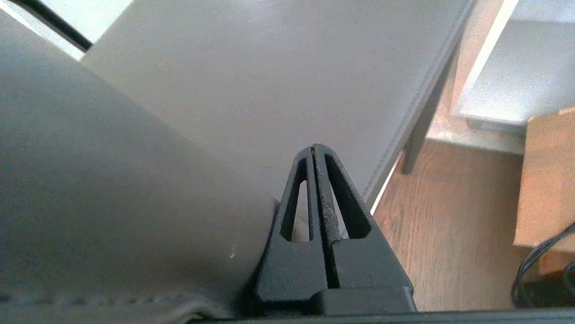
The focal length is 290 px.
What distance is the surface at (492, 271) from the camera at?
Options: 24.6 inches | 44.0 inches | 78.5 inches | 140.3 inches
24.6 inches
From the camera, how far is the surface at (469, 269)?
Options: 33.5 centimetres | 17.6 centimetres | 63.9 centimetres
63.9 centimetres
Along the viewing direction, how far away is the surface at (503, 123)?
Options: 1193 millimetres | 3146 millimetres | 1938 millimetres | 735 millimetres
735 millimetres
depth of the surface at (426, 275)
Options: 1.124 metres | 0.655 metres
0.655 metres
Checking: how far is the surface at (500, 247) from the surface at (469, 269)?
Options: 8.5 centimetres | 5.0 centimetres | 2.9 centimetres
8.5 centimetres
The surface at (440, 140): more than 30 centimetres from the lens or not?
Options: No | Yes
Yes
